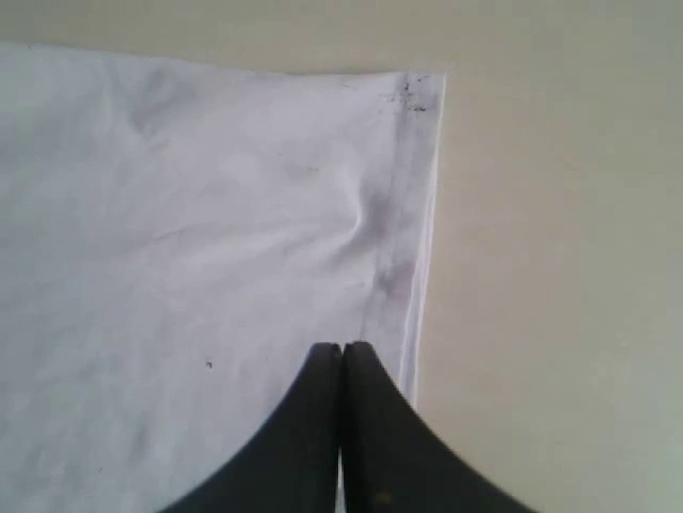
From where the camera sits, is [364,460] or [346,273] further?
[346,273]

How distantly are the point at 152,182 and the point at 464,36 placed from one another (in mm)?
183

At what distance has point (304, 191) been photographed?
0.269 metres

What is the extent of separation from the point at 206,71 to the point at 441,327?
180 mm

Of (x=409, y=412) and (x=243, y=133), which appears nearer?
(x=409, y=412)

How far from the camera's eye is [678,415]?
253mm

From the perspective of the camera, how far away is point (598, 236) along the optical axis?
26.8 centimetres

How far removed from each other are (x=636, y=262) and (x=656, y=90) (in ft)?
0.313

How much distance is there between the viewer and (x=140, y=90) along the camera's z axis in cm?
27.7

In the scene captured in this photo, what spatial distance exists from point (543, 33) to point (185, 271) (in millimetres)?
229

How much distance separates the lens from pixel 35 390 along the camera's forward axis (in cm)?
24.7

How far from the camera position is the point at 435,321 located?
25.8cm

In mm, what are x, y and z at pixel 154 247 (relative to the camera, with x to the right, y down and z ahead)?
(-92, 5, 262)

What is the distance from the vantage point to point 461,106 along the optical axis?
0.280 m

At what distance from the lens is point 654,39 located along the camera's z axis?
0.954ft

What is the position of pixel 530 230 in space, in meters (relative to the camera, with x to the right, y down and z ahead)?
(0.097, -0.003, 0.268)

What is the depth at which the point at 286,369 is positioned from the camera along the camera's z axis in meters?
0.253

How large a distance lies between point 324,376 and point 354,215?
0.570 feet

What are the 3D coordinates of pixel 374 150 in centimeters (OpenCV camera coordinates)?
(1.8, -4.5, 27.4)

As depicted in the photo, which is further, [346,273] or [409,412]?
[346,273]

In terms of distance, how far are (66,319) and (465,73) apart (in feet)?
0.779
